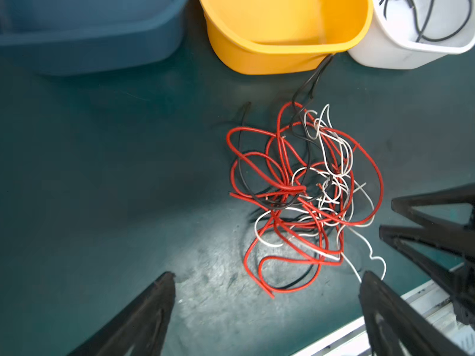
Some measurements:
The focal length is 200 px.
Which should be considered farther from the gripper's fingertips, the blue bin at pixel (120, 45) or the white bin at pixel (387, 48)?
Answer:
white bin
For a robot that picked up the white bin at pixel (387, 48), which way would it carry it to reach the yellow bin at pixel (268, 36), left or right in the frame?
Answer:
left
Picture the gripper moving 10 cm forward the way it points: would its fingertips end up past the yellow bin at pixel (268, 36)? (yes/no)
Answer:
no
